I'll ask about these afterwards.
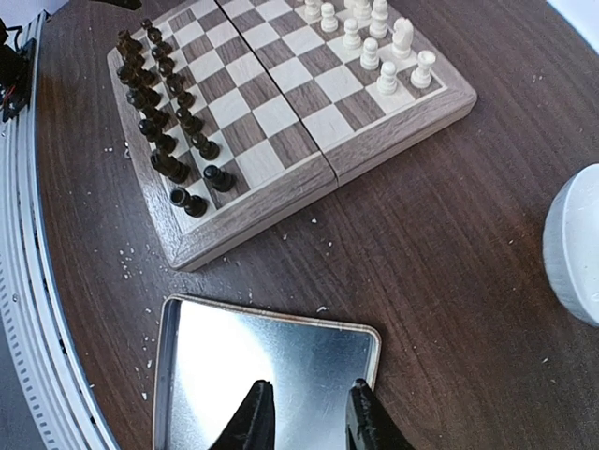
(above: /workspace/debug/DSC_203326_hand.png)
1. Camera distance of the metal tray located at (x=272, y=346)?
0.225 metres.
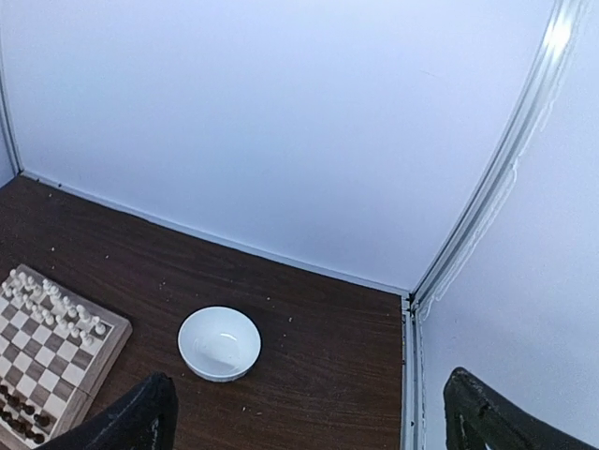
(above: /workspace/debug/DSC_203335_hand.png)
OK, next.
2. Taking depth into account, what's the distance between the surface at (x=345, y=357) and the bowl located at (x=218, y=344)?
0.214 metres.
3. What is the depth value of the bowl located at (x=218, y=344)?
0.459 metres.
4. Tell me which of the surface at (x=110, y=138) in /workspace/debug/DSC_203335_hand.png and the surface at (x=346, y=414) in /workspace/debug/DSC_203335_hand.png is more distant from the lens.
The surface at (x=110, y=138) in /workspace/debug/DSC_203335_hand.png.
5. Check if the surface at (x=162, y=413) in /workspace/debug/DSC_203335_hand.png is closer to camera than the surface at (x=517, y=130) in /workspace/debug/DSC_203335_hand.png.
Yes.
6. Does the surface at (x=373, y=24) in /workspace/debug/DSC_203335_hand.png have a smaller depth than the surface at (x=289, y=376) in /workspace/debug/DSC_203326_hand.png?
No.
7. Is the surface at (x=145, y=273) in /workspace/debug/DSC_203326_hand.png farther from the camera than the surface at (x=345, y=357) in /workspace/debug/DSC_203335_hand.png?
No.
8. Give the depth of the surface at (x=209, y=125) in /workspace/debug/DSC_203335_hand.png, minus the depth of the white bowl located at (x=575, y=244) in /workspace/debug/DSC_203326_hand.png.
0.349 metres.
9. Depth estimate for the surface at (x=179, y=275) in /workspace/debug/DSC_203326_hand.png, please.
0.249 metres.
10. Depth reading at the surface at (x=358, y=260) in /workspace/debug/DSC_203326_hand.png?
0.234 metres.
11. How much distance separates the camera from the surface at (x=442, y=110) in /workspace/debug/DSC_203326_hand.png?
0.224 metres.
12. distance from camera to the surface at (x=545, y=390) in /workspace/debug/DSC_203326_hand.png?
0.187 metres.
